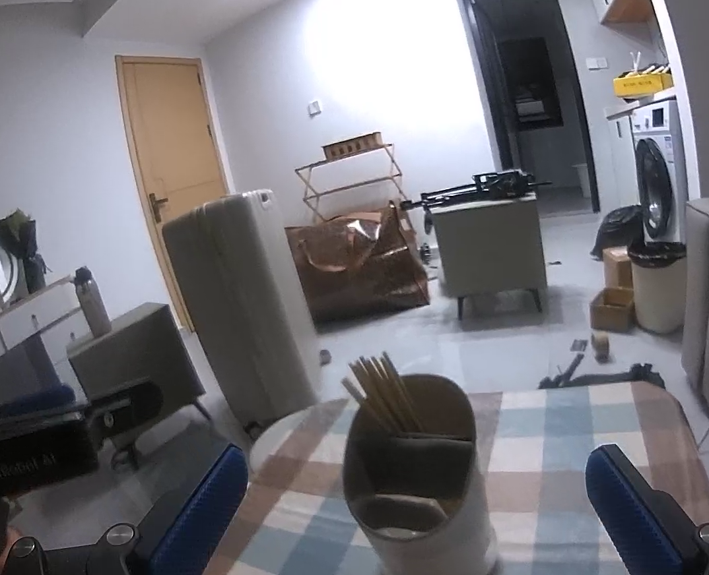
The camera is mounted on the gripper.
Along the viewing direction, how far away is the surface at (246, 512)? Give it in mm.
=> 466 millimeters
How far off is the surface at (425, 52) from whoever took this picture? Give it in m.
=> 2.438 meters
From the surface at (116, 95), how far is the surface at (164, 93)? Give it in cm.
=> 47.9 centimeters
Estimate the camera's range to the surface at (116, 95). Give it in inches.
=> 89.4 inches
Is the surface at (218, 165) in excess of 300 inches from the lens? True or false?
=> false
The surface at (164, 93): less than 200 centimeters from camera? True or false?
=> false
